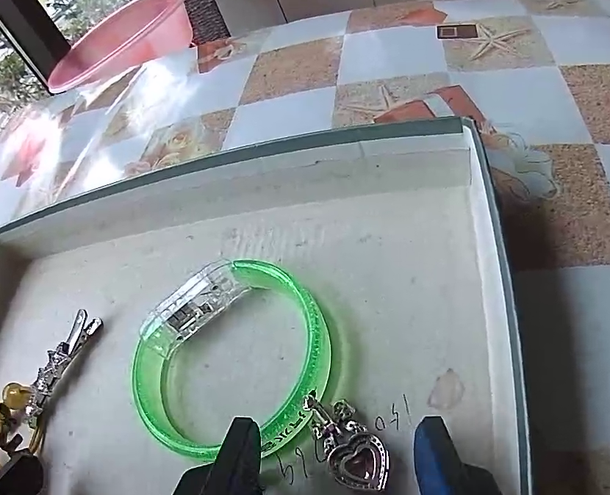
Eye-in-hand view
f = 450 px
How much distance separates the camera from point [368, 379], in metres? 0.141
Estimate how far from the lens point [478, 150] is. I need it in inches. 5.7
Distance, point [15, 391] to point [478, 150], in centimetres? 22.8
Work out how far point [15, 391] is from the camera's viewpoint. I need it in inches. 7.1
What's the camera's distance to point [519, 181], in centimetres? 17.2
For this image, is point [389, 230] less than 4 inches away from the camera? No.
